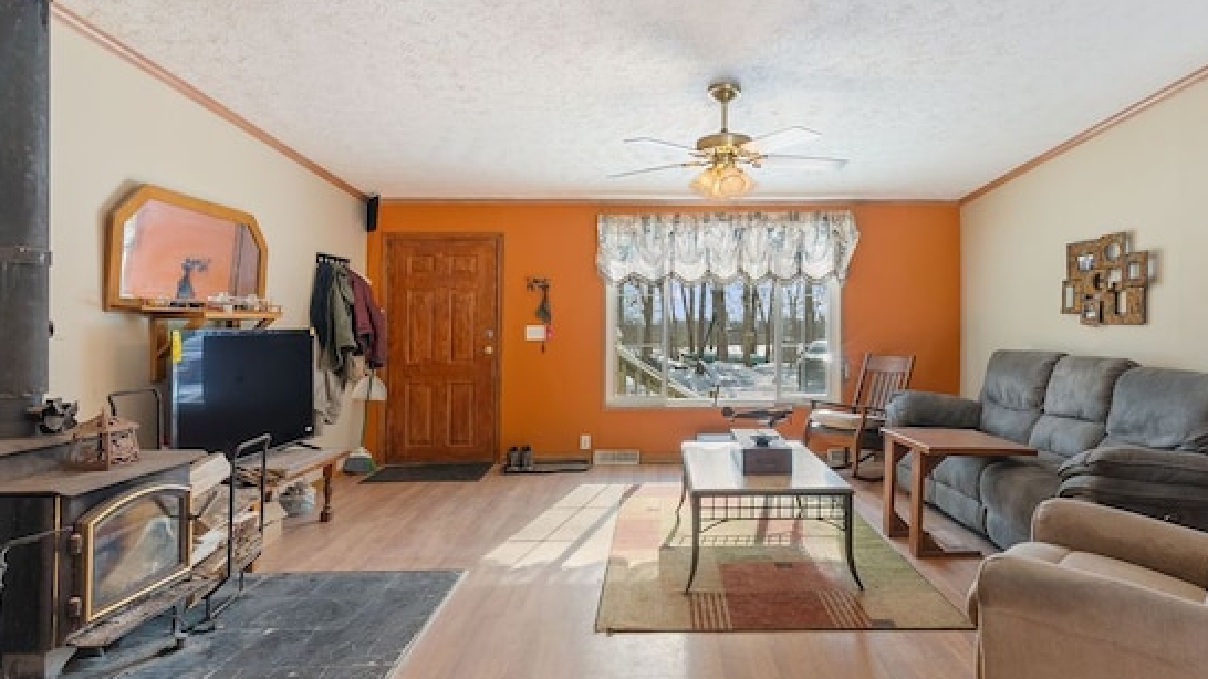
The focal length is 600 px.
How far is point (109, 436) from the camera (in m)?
1.979
